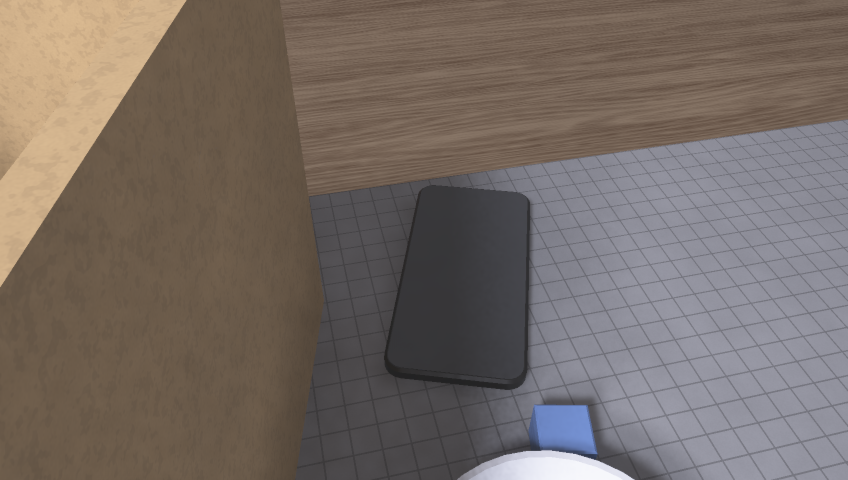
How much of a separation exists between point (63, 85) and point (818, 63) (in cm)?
216.9

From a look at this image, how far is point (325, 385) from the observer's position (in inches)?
13.41

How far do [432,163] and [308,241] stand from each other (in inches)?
49.71

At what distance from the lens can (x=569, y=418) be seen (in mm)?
299

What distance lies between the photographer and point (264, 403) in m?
0.244

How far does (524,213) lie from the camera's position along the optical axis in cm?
42.7

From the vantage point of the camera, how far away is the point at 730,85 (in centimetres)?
184.9

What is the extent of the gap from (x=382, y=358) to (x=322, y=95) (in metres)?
1.537

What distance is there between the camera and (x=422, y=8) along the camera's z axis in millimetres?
2203

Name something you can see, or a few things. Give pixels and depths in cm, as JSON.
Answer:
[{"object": "cube", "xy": [562, 430], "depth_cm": 29.5}]

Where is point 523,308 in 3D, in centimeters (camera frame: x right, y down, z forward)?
(5.5, 3.8, 36.8)

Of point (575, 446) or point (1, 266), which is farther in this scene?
point (575, 446)

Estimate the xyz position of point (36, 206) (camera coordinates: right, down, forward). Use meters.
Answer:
(-0.061, -0.005, 0.105)

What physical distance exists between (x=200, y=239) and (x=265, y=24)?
0.334 feet

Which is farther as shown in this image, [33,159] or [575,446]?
[575,446]

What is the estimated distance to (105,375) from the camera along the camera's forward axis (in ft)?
0.402

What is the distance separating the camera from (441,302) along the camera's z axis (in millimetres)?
371

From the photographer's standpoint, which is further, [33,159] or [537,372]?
[537,372]
